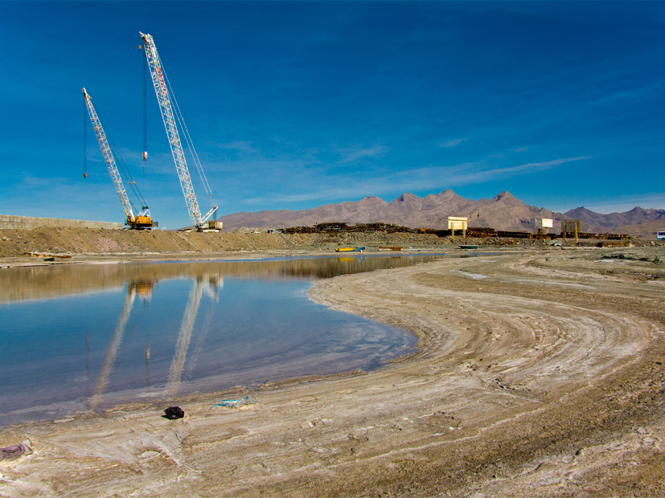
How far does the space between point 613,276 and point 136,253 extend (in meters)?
66.7

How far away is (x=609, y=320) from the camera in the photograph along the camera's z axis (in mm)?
12287

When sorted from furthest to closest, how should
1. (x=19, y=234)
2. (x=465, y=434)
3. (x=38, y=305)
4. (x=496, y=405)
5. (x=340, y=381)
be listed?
(x=19, y=234), (x=38, y=305), (x=340, y=381), (x=496, y=405), (x=465, y=434)

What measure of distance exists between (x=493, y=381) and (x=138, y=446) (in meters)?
6.04

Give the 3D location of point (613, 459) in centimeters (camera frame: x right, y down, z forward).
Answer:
(338, 253, 448)

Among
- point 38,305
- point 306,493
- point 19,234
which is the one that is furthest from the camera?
point 19,234

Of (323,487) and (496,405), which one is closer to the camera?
(323,487)

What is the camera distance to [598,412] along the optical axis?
571 centimetres

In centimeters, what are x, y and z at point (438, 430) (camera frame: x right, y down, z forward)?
(150, 256, 531)

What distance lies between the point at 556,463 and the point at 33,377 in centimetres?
1018

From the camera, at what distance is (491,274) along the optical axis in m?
29.4

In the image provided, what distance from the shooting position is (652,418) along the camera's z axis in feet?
17.9

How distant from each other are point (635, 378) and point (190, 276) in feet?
101

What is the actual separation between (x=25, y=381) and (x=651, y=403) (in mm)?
12007

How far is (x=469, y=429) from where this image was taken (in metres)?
5.29

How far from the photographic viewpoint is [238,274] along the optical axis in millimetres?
34588

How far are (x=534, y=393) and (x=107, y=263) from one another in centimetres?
5327

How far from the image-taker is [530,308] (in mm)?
15000

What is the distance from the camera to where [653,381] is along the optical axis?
6853 mm

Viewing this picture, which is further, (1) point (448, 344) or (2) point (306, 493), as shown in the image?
(1) point (448, 344)

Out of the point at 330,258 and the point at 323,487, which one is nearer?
the point at 323,487

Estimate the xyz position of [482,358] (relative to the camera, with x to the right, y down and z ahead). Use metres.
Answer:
(3.54, 2.60, 8.90)

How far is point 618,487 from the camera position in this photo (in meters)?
3.98
